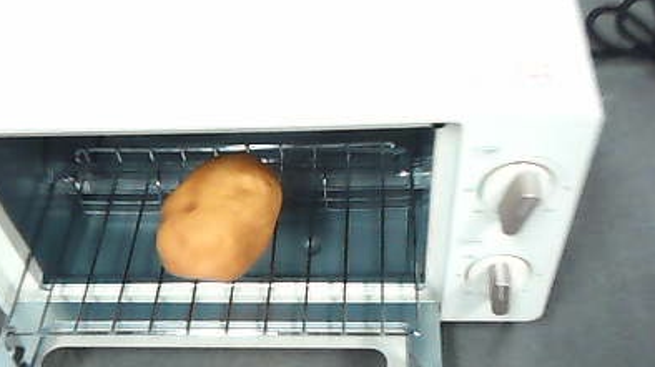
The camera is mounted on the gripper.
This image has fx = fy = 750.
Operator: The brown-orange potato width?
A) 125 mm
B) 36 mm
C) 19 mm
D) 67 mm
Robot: D
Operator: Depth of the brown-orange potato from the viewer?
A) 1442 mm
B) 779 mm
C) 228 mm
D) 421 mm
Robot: D
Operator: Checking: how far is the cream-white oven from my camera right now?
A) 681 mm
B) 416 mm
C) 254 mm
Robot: B
